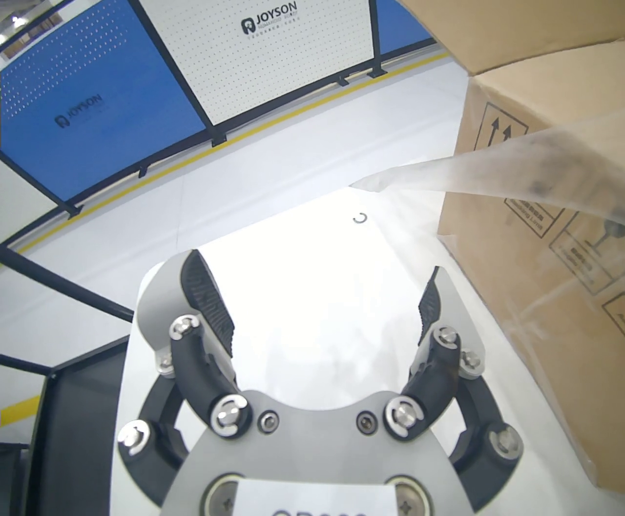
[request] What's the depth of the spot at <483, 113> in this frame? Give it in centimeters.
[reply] The spot at <483, 113> sits about 13.6cm away.
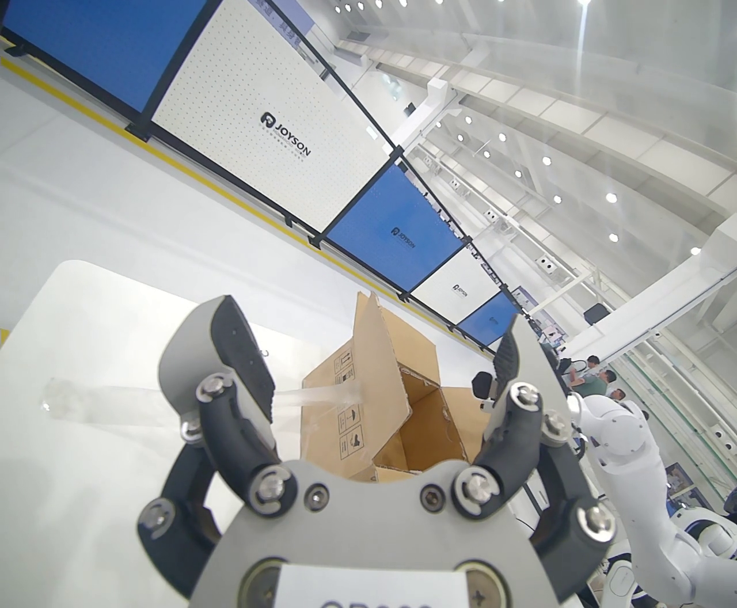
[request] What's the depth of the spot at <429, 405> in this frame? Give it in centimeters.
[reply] The spot at <429, 405> sits about 68.1cm away.
